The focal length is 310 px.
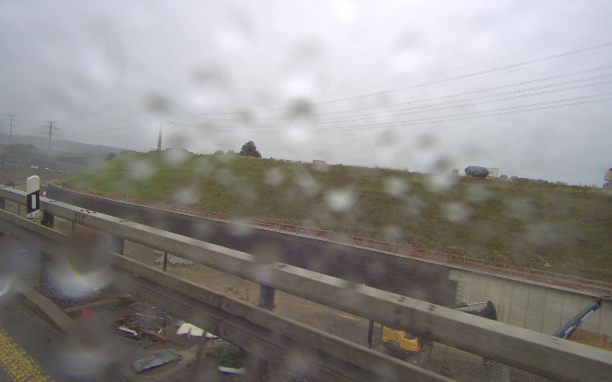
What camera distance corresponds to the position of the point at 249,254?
5051 centimetres

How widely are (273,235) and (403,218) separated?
19.4 m

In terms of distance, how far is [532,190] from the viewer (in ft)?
142

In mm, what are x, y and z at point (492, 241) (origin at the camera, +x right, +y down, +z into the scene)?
(21929, 4732, 37289)

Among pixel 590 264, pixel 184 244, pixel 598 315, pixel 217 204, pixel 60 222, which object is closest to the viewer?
pixel 60 222

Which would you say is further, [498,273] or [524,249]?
[524,249]

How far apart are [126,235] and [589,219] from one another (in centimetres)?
7668

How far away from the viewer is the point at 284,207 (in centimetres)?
5603

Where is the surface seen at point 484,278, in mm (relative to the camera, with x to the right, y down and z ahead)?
(18378, 7853, 32600)

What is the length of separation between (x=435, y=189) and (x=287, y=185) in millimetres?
28182

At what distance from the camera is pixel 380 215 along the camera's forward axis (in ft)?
153

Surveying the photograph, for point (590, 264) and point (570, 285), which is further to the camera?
point (590, 264)

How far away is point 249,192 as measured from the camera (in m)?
65.9

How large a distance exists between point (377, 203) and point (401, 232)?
8.42 m

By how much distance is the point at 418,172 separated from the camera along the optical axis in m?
58.6

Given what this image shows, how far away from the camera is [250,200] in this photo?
205ft

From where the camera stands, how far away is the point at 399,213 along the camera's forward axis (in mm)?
46006

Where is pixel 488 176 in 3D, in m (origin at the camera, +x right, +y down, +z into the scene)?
(35.77, -4.43, 62.29)

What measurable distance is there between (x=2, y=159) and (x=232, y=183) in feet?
230

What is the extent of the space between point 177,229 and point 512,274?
56.7m

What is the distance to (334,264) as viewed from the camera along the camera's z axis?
41.7 meters

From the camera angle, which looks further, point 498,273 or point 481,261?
point 481,261

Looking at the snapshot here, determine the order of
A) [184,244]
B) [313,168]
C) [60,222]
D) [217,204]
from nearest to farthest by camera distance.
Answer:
[60,222] < [184,244] < [217,204] < [313,168]
